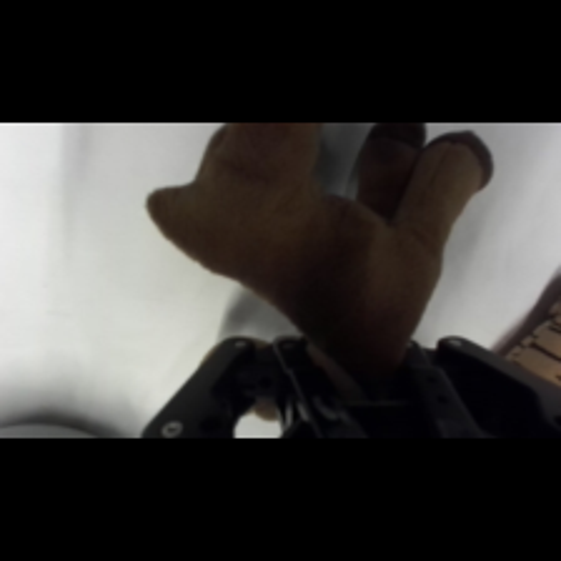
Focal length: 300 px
<question>What is the direct line distance between the spot at pixel [346, 184] and the point located at [329, 256] (centimetres)? Tell me briefly.</question>
<answer>They're about 8.0 cm apart.</answer>
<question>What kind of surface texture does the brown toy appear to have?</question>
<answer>Soft and plush, like fabric</answer>
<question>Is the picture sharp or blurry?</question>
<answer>The picture is somewhat blurry, with little fine detail visible.</answer>
<question>distance from camera to the spot at pixel [191, 266] (centimetres)? Tell me briefly.</question>
<answer>Depth: 18.7 cm.</answer>
<question>Work out which of the spot at pixel [517, 151] and the spot at pixel [291, 224] is closer to the camera. Tell me briefly.</question>
<answer>The spot at pixel [291, 224] is nearer.</answer>
<question>The point located at [329, 256]: less than 5 cm from camera?</question>
<answer>No</answer>
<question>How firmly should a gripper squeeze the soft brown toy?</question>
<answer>Gently, without crushing it</answer>
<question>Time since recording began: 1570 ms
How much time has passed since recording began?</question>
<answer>1570 ms</answer>
